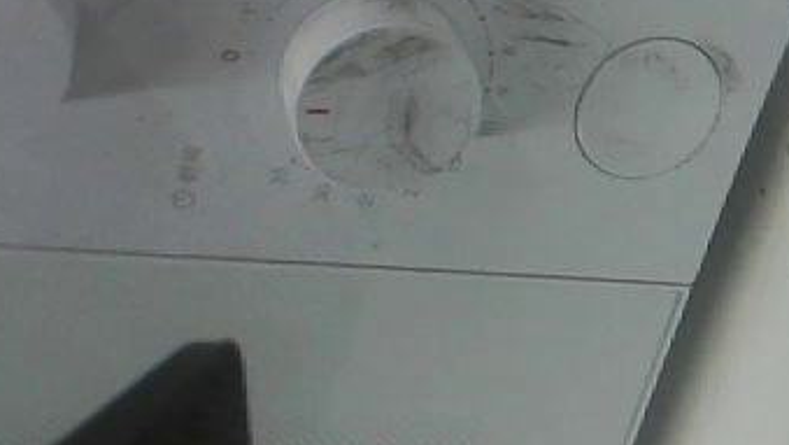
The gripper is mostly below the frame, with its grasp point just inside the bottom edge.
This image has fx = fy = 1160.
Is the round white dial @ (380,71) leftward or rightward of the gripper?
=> Left
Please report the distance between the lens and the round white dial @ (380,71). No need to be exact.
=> 9 in
